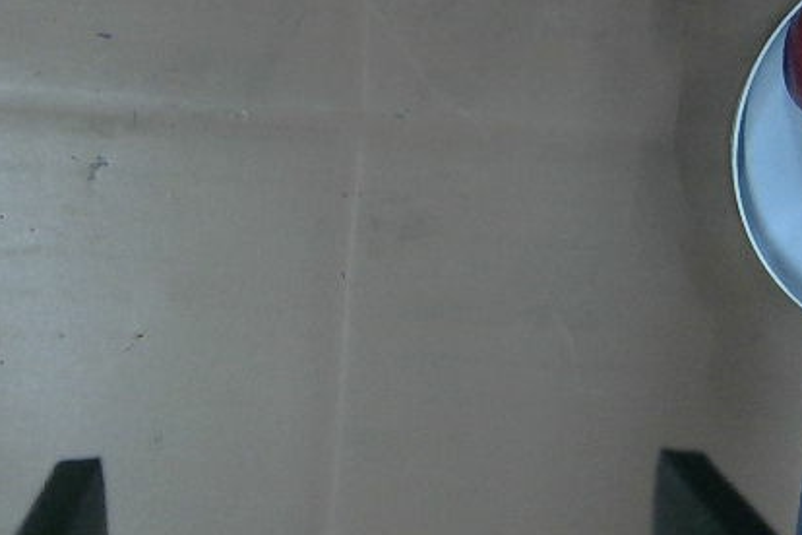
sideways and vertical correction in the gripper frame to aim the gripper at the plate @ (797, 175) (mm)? Right by 205mm, then up by 23mm.
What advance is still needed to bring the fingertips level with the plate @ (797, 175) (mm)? 248mm.
